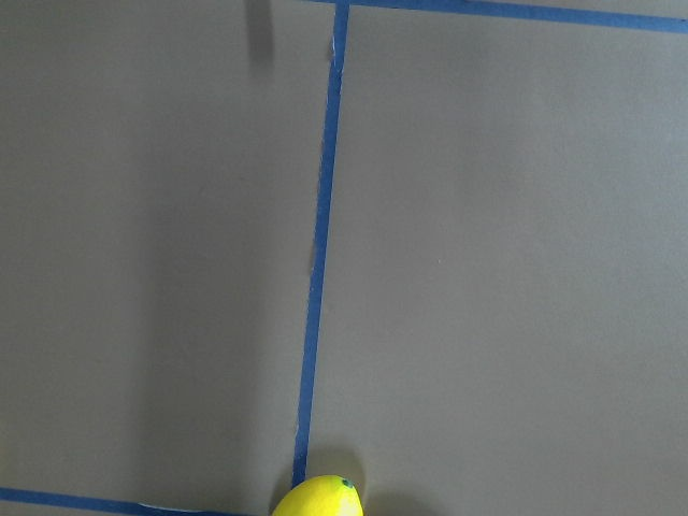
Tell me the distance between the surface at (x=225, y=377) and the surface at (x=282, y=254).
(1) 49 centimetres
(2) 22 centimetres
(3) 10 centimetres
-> 3
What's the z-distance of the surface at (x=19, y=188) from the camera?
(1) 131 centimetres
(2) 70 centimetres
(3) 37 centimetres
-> 3
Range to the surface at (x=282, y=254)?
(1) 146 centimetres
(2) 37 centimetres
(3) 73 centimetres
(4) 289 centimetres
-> 2
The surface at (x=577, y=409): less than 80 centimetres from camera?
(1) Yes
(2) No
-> 1
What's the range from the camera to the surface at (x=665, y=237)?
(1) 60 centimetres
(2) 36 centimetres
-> 2
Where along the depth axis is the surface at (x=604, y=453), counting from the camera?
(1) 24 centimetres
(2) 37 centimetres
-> 2
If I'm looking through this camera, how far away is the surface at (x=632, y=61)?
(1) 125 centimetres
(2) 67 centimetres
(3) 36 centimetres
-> 3
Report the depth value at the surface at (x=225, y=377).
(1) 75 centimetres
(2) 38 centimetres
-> 2
